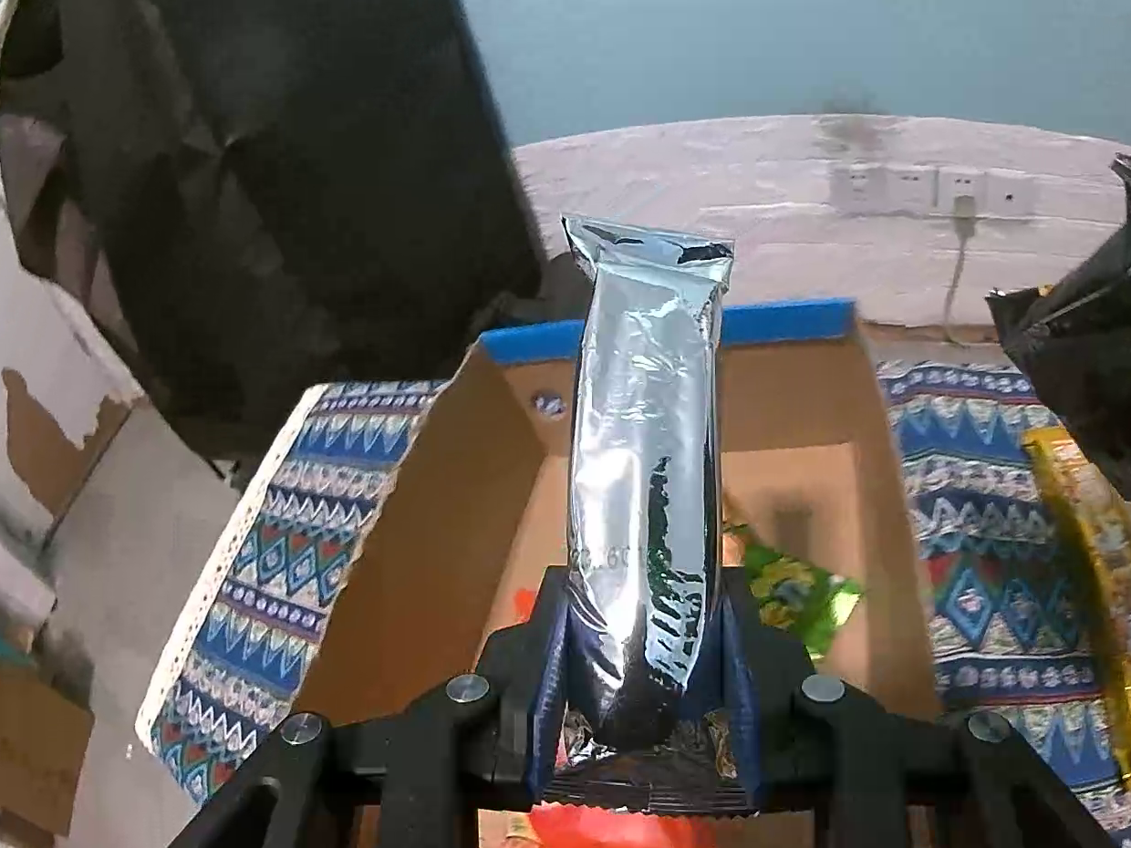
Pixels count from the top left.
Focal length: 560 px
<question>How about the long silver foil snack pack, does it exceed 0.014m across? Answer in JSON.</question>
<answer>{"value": true}</answer>
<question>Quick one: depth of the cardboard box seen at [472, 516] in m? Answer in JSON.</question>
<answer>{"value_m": 0.322}</answer>
